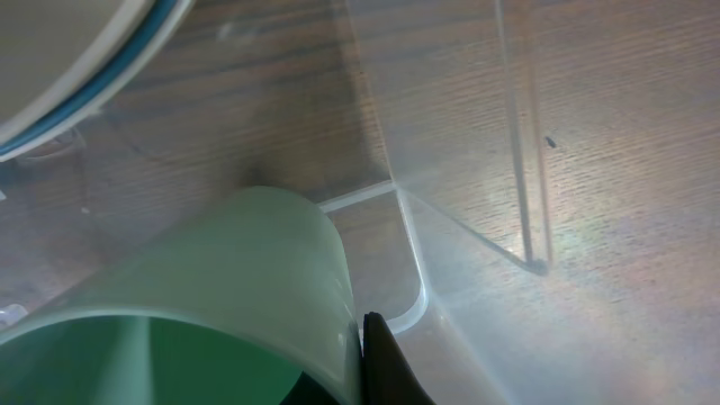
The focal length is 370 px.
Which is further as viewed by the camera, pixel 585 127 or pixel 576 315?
pixel 576 315

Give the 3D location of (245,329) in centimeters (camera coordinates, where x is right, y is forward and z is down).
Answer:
(-2.1, 6.7, 2.3)

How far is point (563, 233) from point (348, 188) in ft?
0.378

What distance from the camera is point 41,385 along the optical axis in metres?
0.087

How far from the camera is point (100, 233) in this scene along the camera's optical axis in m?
0.153

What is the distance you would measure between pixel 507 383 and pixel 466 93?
17.4 cm

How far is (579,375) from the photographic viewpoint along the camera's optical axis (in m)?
0.227

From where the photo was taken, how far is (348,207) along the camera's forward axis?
0.544 feet

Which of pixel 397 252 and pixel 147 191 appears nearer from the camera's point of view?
pixel 147 191

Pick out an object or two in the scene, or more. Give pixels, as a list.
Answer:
- green cup (225, 280)

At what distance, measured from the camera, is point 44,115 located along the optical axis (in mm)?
80

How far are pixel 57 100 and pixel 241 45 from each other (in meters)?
0.075

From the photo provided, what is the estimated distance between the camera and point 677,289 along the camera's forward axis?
0.214 metres

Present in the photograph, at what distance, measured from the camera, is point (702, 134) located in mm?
180

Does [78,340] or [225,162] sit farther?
[225,162]

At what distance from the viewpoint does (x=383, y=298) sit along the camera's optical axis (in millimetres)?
186

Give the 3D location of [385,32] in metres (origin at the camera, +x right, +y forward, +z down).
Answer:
(0.010, 0.143, -0.068)

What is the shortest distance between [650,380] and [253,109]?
0.296 meters
